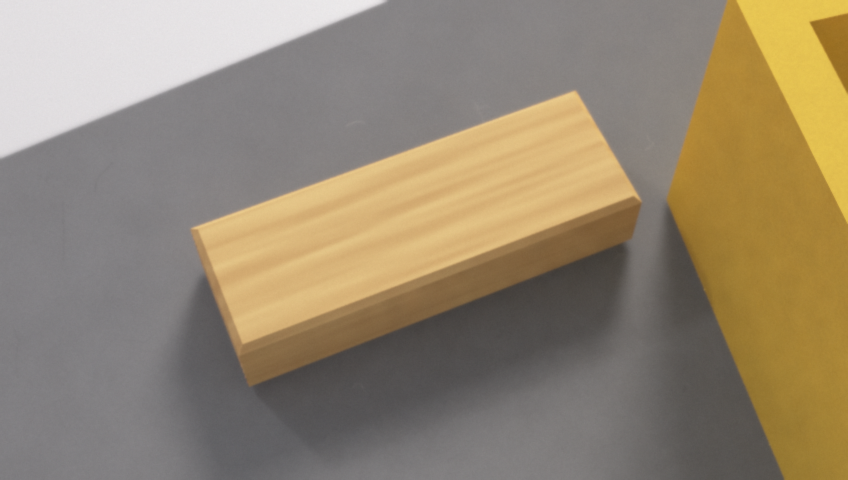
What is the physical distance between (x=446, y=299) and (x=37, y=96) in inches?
34.39

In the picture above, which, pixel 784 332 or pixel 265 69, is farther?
pixel 265 69

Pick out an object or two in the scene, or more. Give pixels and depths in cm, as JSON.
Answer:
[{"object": "block", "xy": [414, 235], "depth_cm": 27.5}]

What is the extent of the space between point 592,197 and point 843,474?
7.9 centimetres

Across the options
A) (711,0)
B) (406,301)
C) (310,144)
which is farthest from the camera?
(711,0)

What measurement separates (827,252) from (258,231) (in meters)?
0.118

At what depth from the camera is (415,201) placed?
0.279 meters

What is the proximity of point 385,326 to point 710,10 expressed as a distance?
0.123m

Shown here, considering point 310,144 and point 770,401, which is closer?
point 770,401

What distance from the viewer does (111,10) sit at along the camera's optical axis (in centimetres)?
112.4

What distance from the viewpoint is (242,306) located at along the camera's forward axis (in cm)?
26.7

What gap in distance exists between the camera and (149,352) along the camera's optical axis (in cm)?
28.3

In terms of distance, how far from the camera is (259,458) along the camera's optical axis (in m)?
0.271

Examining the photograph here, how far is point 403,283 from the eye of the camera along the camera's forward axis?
270mm

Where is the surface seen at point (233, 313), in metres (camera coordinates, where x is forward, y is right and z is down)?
(0.266, -0.040, 0.015)

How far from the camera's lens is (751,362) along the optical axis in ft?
0.890

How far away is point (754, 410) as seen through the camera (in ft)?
0.905

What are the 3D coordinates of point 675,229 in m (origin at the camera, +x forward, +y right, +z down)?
(0.298, 0.058, -0.002)
